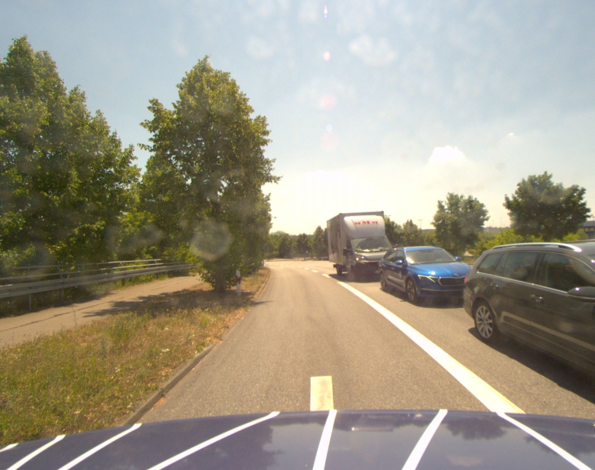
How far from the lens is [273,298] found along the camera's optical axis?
1154 centimetres

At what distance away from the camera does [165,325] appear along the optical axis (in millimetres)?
6880

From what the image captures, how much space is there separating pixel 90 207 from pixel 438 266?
38.5 ft

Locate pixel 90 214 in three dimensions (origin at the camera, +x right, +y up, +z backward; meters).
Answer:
(-6.96, 0.67, -12.09)

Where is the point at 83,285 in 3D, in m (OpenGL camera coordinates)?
(-7.26, -1.76, -12.14)

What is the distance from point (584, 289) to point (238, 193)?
33.4ft

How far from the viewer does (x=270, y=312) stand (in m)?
9.14

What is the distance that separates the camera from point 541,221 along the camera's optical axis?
95.2 ft

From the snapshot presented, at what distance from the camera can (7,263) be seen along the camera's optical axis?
892cm

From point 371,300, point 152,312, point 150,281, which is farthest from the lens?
point 150,281

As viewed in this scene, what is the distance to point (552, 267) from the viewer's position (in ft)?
11.0

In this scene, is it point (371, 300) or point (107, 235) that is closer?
point (371, 300)

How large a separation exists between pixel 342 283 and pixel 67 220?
34.1 feet

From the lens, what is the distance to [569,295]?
4.24m

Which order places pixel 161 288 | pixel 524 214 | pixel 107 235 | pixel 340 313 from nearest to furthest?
pixel 340 313 < pixel 107 235 < pixel 161 288 < pixel 524 214

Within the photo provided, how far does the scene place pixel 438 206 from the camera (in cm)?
4205

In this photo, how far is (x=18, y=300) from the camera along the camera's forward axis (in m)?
9.32

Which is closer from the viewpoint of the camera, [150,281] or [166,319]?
[166,319]

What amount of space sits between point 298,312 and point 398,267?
3.09 meters

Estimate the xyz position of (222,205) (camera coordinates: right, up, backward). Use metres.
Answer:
(-2.52, 1.02, -11.85)

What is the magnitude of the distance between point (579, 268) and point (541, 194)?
33.8m

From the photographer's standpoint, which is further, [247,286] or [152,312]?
[247,286]

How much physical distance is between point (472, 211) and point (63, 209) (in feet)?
130
